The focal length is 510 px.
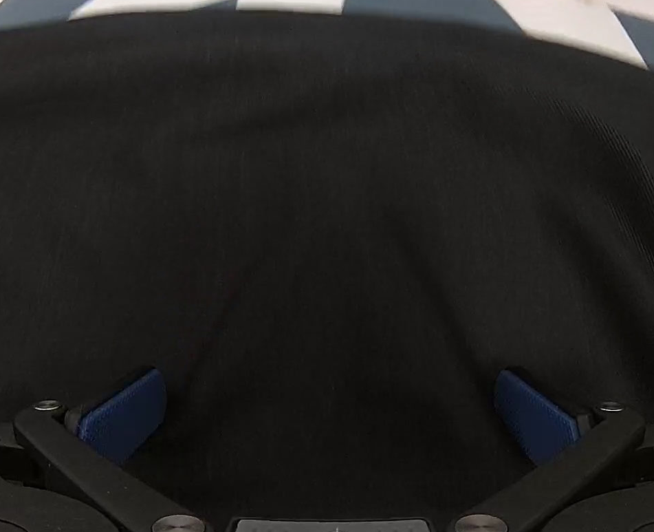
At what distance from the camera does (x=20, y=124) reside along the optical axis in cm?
20.4

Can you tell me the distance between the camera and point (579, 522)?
54 millimetres

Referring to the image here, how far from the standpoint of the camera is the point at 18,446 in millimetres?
76

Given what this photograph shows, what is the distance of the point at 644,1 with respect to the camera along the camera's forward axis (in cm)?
29.1

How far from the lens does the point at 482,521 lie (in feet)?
0.195

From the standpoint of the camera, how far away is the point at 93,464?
0.231ft

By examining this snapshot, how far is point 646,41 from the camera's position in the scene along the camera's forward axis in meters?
0.265

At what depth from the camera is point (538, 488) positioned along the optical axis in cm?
6.5
